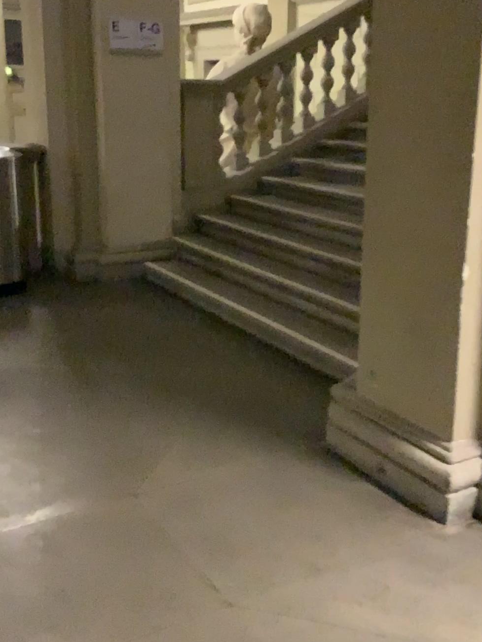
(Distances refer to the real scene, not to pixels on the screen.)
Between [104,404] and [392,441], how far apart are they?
1442 millimetres

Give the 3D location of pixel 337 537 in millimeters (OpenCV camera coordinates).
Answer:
(322, 721, 2689)

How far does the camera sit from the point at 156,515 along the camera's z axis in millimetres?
2811

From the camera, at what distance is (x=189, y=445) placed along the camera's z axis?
3359mm

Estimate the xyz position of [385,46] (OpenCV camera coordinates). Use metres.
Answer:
(0.52, -0.99, 2.77)

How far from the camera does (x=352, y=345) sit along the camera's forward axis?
167 inches

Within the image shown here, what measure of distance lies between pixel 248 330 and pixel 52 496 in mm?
1962

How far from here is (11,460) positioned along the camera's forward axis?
3.21 meters

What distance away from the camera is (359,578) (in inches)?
97.2

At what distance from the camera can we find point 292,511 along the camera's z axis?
9.34 feet

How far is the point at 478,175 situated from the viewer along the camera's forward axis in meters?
2.58

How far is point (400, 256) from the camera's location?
9.61 feet

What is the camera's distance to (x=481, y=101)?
251cm

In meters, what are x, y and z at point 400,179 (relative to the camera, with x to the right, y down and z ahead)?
(0.58, -0.52, 2.86)

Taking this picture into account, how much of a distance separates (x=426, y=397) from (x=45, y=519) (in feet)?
4.65
